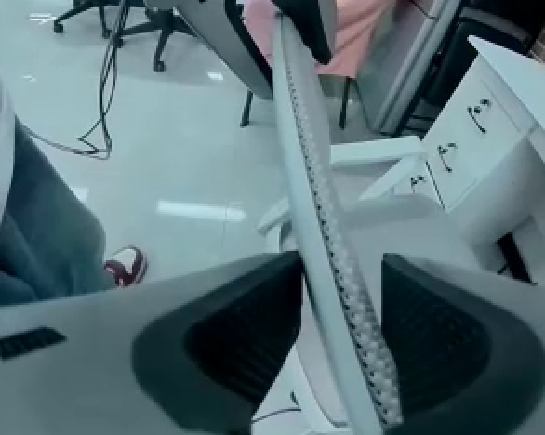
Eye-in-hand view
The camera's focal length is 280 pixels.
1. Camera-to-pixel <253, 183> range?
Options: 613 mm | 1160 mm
1160 mm
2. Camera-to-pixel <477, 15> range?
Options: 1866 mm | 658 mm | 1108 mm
658 mm
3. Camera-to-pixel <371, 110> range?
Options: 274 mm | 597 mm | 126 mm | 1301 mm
1301 mm
